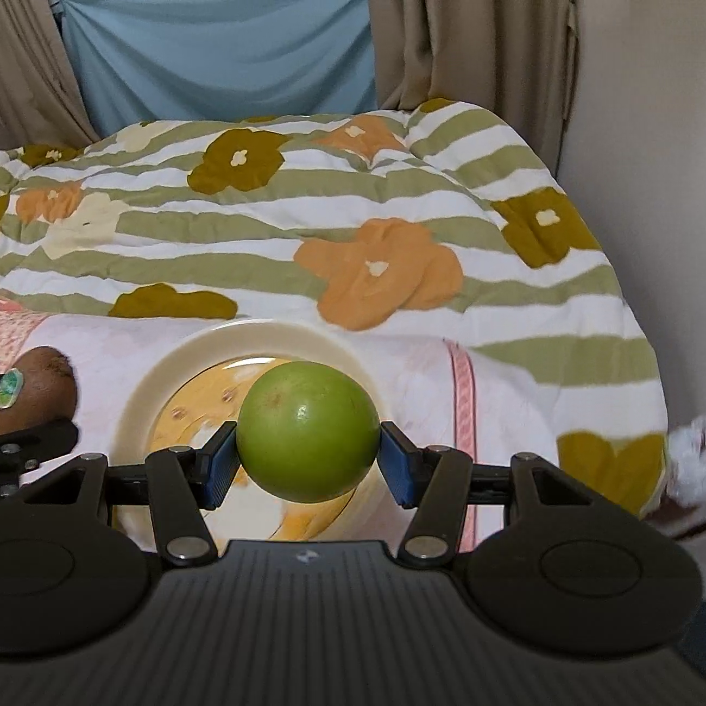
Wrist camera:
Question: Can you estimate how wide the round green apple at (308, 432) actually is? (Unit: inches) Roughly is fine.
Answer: Approx. 2 in

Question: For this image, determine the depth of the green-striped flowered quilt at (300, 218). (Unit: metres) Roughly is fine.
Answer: Approx. 0.76 m

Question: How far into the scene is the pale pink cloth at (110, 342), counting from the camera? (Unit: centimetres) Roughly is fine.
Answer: Approx. 37 cm

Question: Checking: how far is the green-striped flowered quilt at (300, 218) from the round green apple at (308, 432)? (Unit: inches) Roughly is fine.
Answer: Approx. 27 in

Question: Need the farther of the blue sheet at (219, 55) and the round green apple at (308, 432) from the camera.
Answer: The blue sheet

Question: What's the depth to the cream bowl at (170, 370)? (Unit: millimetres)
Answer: Approx. 313 mm

